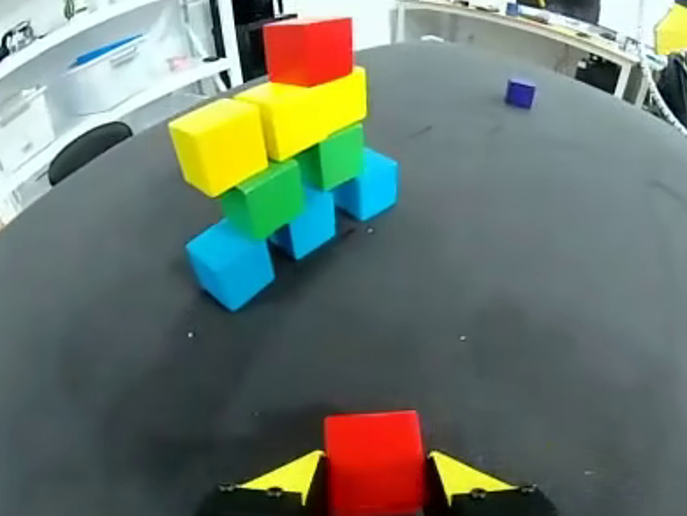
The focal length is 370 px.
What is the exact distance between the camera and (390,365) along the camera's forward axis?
0.504 ft

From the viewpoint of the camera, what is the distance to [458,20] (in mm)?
2734

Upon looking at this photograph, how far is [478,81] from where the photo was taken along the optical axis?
0.45 meters

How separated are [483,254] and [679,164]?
1.237 ft

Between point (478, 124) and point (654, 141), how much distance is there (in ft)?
0.94

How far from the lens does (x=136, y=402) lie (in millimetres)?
146

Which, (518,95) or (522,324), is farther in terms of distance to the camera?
(518,95)

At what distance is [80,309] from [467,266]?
0.24 m

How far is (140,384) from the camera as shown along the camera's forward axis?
153mm

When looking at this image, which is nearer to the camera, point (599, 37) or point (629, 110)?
point (629, 110)

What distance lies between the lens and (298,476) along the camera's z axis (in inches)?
3.31

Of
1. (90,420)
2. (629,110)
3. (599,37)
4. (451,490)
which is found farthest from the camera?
(599,37)

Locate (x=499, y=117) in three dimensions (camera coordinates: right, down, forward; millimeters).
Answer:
(161, -157, 353)

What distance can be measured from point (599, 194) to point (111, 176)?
1.460 feet

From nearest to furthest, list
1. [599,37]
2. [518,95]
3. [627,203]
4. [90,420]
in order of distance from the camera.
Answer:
[90,420] → [627,203] → [518,95] → [599,37]

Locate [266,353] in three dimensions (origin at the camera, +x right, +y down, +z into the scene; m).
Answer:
(-0.035, 0.042, 0.162)

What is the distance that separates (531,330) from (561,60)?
3.18 m

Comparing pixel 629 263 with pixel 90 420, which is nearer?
pixel 90 420

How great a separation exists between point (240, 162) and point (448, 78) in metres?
0.41

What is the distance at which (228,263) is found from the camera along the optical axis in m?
0.17

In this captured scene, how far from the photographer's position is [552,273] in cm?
18.7

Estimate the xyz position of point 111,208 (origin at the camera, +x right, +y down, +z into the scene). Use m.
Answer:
(-0.197, -0.049, 0.272)

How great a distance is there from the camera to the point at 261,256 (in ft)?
0.59
